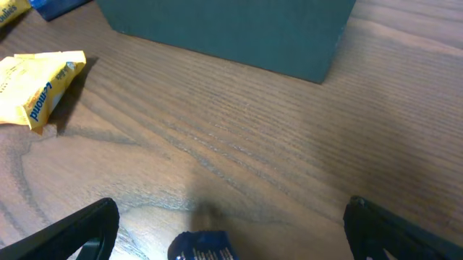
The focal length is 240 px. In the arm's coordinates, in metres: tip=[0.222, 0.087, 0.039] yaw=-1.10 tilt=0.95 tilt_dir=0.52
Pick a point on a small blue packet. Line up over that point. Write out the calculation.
Small blue packet: pixel (206, 248)
Where the gripper would land: (235, 230)
Offset right in the image: about -0.014 m
Offset up in the image: about -0.011 m
Image right, in the arm's axes = (cos(yaw), sin(yaw)) = (cos(-1.10), sin(-1.10)) = (0.454, -0.891)
Image up, in the arm's axes = (-sin(yaw), cos(yaw)) = (0.891, 0.454)
Move = offset right * image right + offset up * image up = -0.014 * (0.454, -0.891) + (-0.011) * (0.891, 0.454) = (-0.016, 0.007) m
Target = tip + move = (0.222, 0.087) + (-0.016, 0.007) = (0.206, 0.094) m
Length of the move = sqrt((-0.016)^2 + 0.007^2) = 0.017 m
Lined up already (within 0.02 m)? 0.017 < 0.02, so yes
